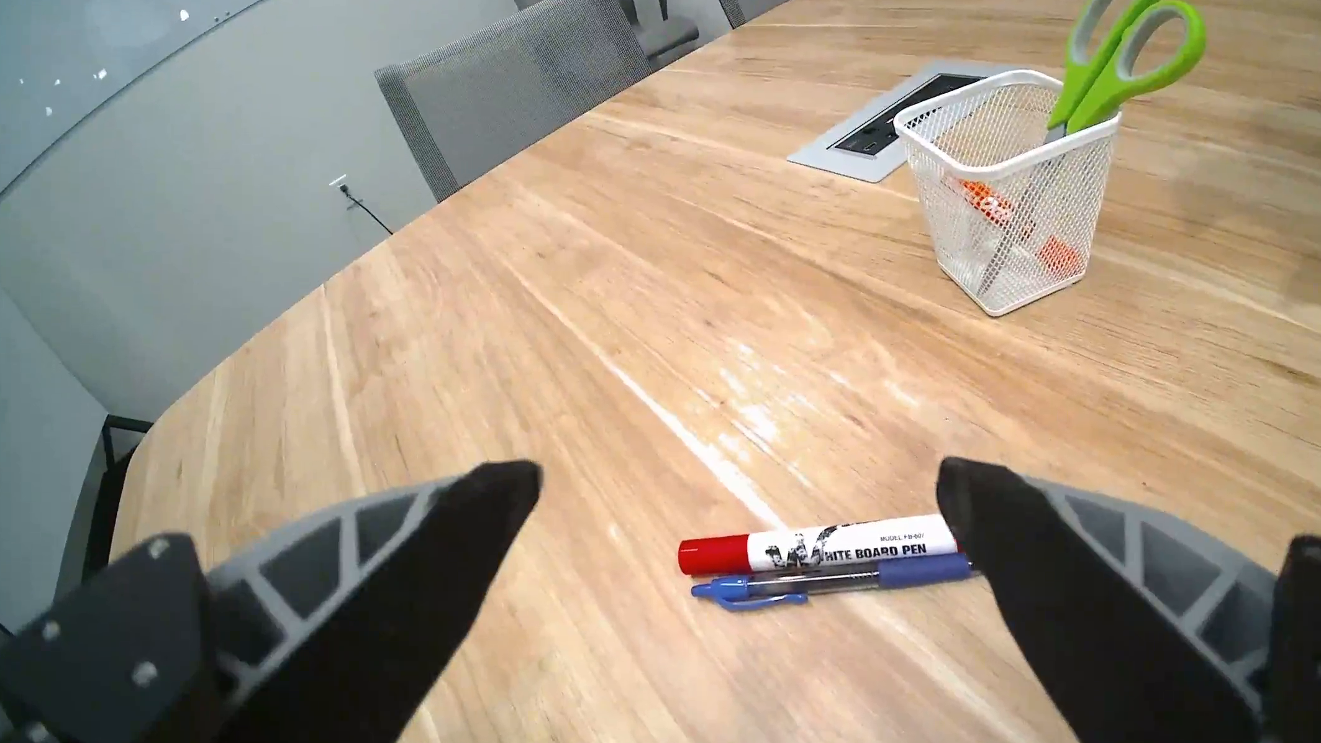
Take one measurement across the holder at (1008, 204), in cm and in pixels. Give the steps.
Real size: about 13.6 cm
Edge pixels: (993, 77), (1057, 291)
Apparent size = sqrt((1057 - 993)^2 + (291 - 77)^2) = 223 px
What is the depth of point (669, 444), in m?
0.362
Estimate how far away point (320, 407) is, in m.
0.523
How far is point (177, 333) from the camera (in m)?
1.928
